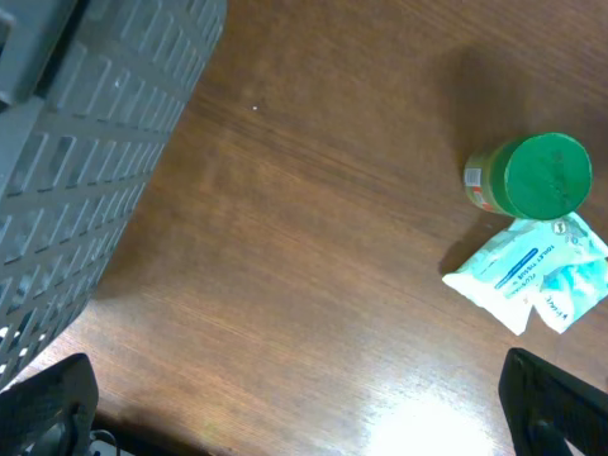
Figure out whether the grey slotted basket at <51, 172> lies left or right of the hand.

Left

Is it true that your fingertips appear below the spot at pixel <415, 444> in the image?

No

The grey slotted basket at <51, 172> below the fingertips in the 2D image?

No

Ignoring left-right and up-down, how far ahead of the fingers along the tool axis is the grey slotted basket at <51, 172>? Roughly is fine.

10 cm

